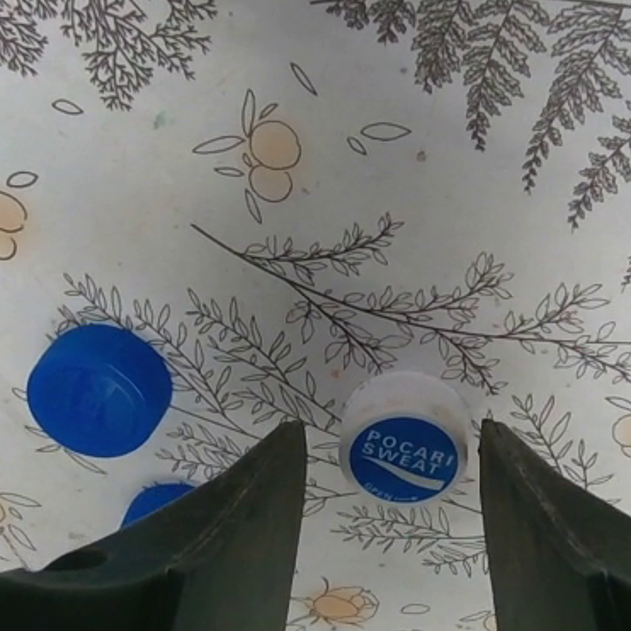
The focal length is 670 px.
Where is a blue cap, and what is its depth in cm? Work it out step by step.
Position in the image: (101, 385)
Edges: (43, 353), (155, 428)
Size in the image = √((155 − 43)² + (428 − 353)²) = 135 px
Physical size ≈ 2.9 cm
Depth = focal length × physical size / size in the image = 670 × 2.9 / 135 = 14.4 cm
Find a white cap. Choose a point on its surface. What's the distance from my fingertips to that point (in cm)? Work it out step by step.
Where the fingertips would meet: at (392, 437), depth ≈ 14.9 cm
White cap: at (403, 420), depth ≈ 14.5 cm
Forward = object depth − fingertip depth = 14.5 − 14.9 = -0.4 cm
Right of the fingertips ≈ 0.3 cm
Down from the fingertips ≈ -0.4 cm
Total distance = √(forward² + right² + down²) = √((-0.4)² + 0.3² + (-0.4)²) = 0.6 cm
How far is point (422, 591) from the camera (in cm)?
19.4
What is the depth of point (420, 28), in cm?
12.0
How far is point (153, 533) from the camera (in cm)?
8.5
